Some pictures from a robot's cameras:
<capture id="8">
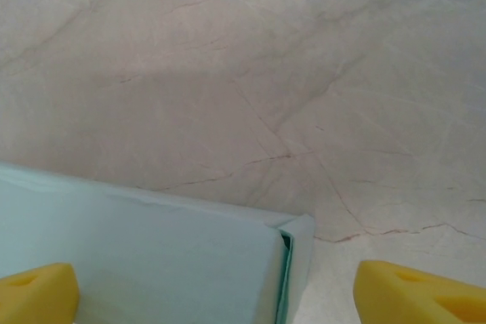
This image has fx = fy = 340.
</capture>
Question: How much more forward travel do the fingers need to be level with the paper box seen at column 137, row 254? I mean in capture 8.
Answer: 10 mm

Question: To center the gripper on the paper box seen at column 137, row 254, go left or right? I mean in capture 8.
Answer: left

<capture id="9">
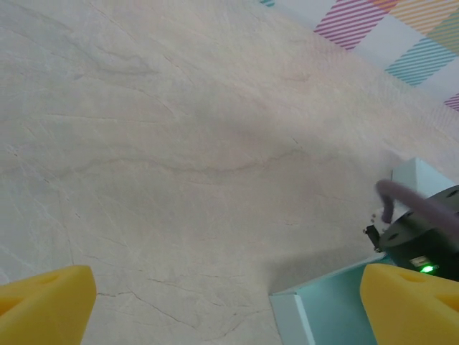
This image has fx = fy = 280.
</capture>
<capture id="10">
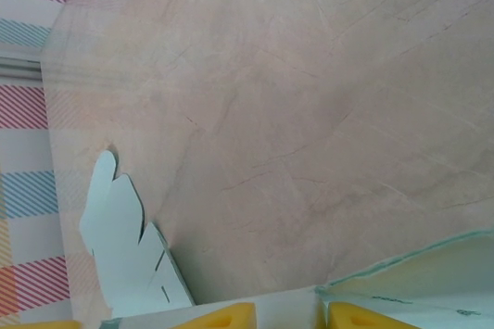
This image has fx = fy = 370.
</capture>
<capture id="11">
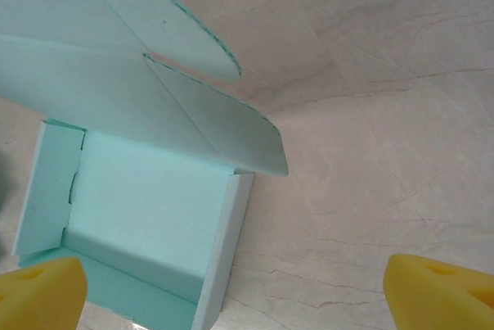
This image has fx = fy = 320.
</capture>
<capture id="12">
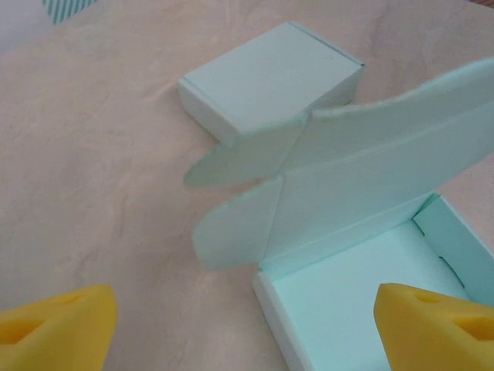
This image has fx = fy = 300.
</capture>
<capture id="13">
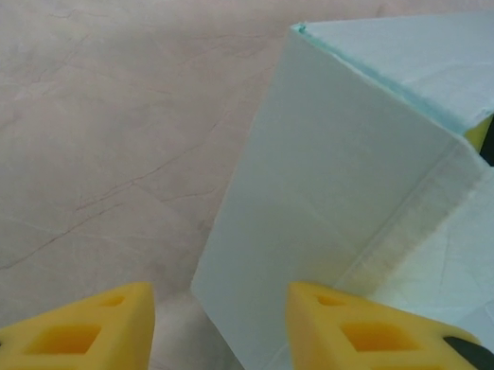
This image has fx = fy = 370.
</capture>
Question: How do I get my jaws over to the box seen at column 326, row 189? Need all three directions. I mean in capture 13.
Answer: right 24 mm, then up 31 mm, then forward 3 mm

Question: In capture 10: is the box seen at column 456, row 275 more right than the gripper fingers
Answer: yep

